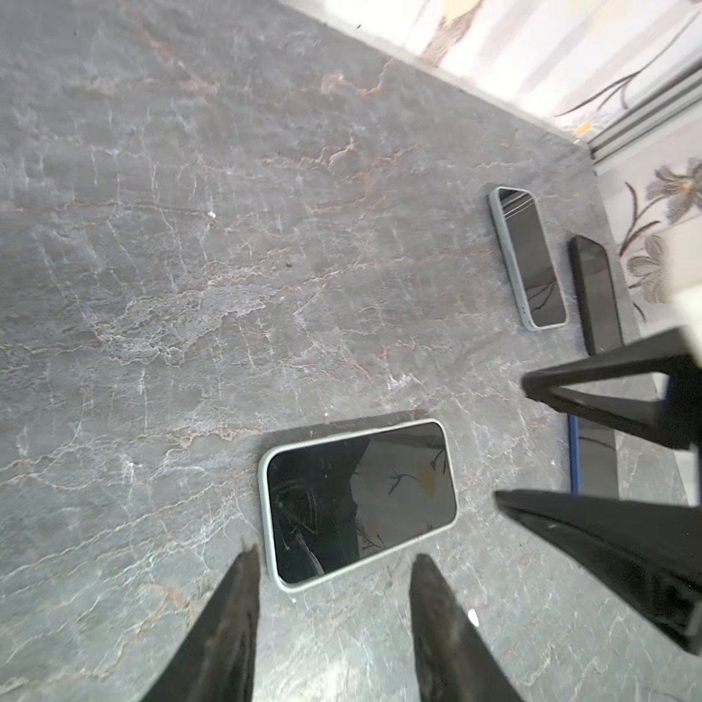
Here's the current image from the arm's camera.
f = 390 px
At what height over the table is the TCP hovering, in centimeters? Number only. 14.2
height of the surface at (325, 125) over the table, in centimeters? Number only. 0.0
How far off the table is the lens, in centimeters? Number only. 23.2
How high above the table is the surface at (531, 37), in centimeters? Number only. 4.9
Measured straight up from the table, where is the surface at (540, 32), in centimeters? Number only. 5.6
